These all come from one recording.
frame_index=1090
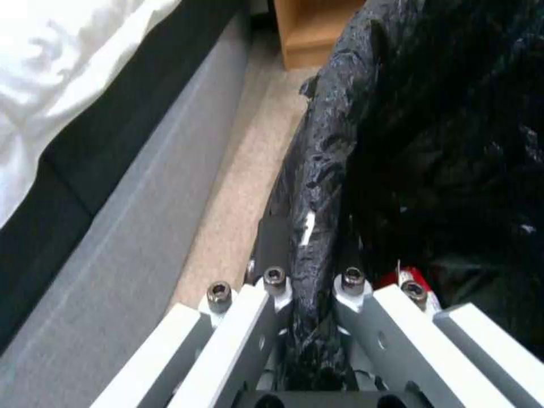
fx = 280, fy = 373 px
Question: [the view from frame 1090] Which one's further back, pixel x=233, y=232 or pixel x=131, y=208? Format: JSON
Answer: {"value": "pixel x=233, y=232"}

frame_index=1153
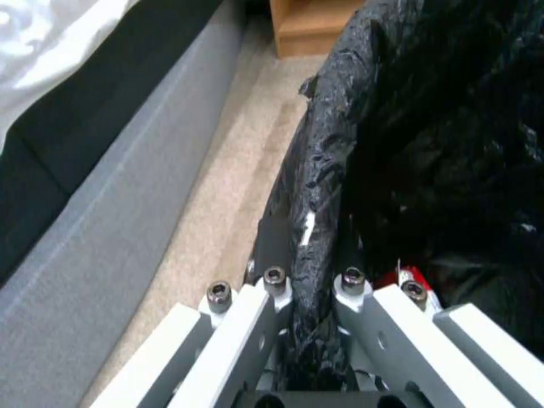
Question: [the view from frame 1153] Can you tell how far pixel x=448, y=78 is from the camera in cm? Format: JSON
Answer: {"value_cm": 15.9}

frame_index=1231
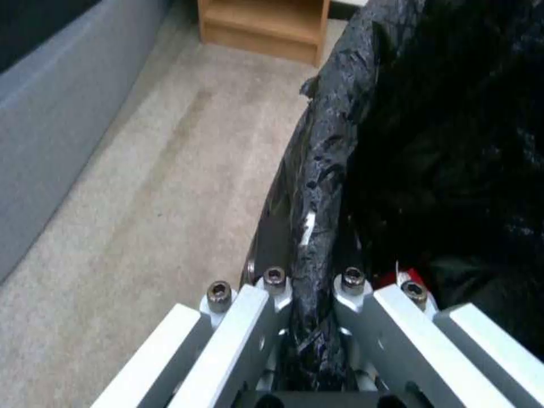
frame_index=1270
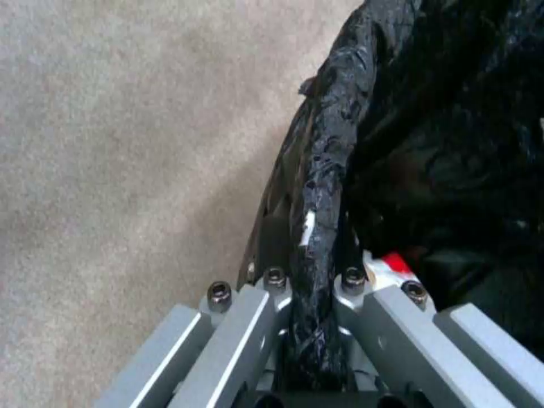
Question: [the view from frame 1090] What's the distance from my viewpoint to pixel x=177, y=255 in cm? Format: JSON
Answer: {"value_cm": 56.2}

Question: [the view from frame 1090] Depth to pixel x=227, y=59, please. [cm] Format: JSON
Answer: {"value_cm": 80.3}

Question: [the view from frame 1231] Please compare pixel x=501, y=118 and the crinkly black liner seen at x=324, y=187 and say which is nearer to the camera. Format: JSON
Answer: {"value": "crinkly black liner seen at x=324, y=187"}

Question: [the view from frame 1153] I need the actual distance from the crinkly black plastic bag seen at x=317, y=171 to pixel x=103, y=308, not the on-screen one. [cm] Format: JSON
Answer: {"value_cm": 47.7}

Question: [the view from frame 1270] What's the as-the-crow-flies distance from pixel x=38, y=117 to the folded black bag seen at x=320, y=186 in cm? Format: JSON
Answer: {"value_cm": 29.0}

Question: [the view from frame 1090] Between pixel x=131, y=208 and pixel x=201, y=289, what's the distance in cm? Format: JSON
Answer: {"value_cm": 17.6}

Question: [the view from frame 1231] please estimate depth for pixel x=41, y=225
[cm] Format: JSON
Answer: {"value_cm": 50.7}

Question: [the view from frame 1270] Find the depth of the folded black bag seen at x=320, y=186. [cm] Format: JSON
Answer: {"value_cm": 10.2}

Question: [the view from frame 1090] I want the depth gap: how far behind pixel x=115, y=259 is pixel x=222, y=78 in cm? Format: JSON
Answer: {"value_cm": 32.2}

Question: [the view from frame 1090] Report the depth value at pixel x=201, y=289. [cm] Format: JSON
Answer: {"value_cm": 54.5}

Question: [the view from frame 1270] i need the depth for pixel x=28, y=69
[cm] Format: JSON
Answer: {"value_cm": 26.2}

